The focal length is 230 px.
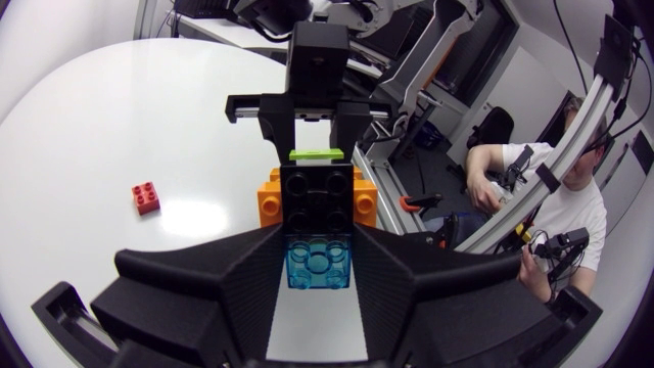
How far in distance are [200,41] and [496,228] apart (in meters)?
0.986

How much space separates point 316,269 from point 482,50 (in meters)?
4.014

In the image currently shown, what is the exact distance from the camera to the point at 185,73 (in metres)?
0.500

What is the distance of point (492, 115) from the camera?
2.268 m

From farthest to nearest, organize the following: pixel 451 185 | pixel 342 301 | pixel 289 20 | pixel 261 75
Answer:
pixel 451 185, pixel 261 75, pixel 342 301, pixel 289 20

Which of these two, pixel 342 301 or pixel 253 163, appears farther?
pixel 253 163

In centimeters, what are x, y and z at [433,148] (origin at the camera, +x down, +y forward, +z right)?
(-24.6, 292.8, 163.4)

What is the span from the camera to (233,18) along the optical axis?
1.142 meters

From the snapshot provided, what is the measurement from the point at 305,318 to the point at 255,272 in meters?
0.218

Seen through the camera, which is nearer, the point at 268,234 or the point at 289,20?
the point at 268,234

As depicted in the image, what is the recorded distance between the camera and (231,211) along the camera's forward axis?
0.293 metres

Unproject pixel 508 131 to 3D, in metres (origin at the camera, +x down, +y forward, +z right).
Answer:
(-0.446, 2.177, 2.446)

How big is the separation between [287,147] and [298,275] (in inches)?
4.16

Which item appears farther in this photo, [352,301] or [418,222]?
[418,222]

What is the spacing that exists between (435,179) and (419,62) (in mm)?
2213

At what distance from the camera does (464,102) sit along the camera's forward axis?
3.081m

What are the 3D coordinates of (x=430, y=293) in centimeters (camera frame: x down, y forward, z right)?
(2.5, 3.6, 2.2)

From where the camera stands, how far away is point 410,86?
384mm

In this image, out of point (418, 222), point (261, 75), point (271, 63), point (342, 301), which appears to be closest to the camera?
point (342, 301)

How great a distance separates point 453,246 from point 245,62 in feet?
2.469

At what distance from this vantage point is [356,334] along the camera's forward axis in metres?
0.227

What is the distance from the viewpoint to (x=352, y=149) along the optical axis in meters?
0.190

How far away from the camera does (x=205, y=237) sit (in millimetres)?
249
